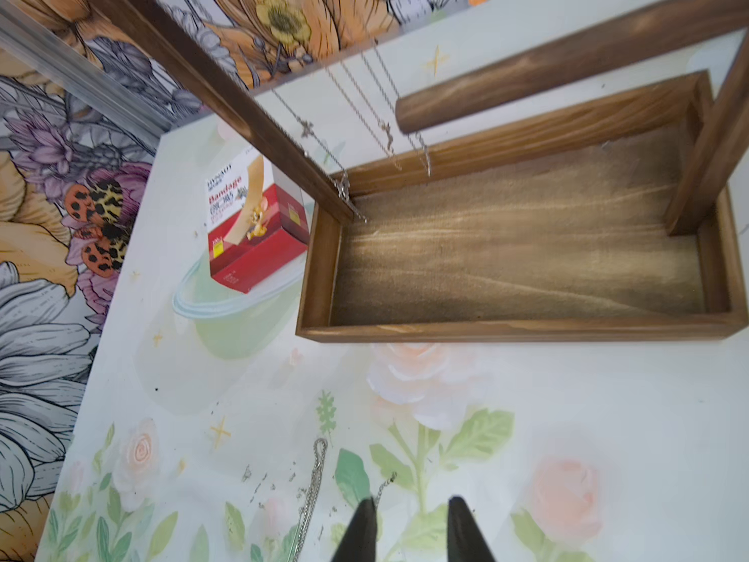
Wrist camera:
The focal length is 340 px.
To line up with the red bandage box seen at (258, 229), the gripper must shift left.
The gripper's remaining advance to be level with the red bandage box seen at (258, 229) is 0.28 m.
